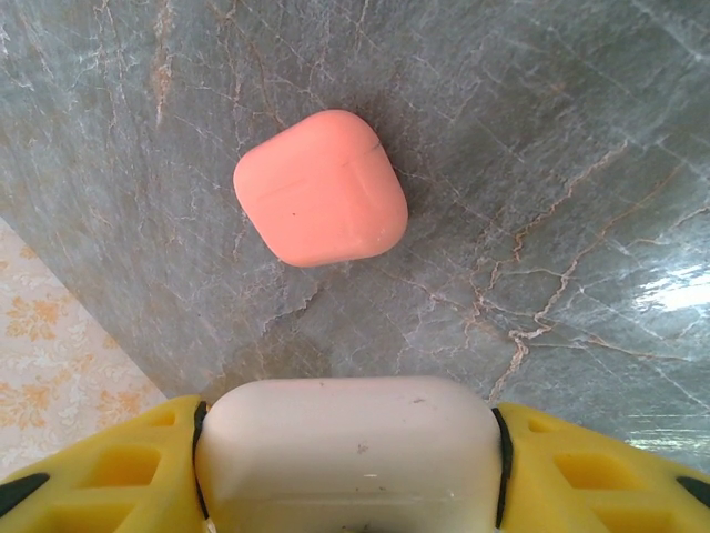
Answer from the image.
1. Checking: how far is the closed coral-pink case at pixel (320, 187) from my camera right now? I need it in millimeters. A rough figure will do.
Around 121 mm.
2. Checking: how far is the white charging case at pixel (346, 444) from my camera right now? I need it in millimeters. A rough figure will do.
Around 73 mm.
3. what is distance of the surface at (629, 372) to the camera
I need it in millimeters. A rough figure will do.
Around 122 mm.
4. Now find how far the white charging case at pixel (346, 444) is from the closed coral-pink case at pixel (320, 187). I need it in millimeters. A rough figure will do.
Around 71 mm.
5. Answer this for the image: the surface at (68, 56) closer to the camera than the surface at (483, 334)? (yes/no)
No.
